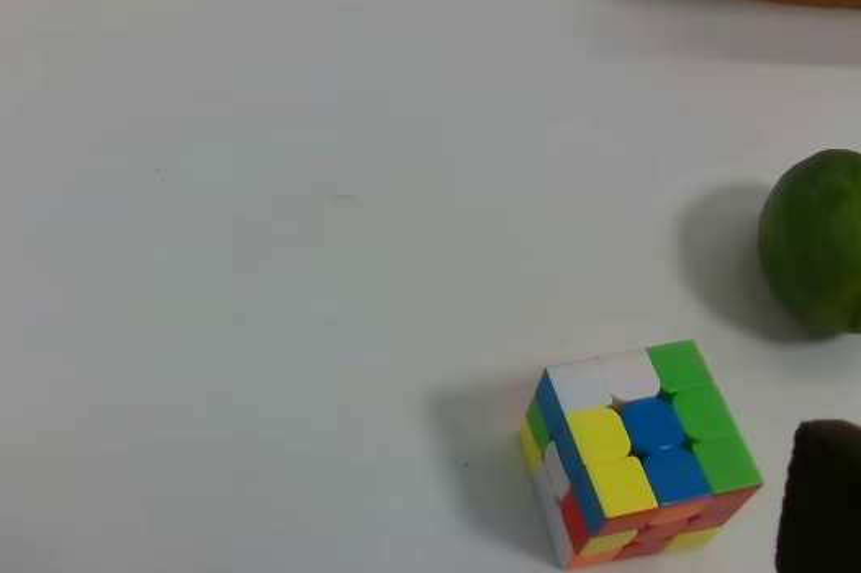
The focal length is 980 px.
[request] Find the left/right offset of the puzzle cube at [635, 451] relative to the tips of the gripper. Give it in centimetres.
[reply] 7.9 cm right
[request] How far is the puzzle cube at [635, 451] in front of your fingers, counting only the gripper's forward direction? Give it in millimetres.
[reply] ~135 mm
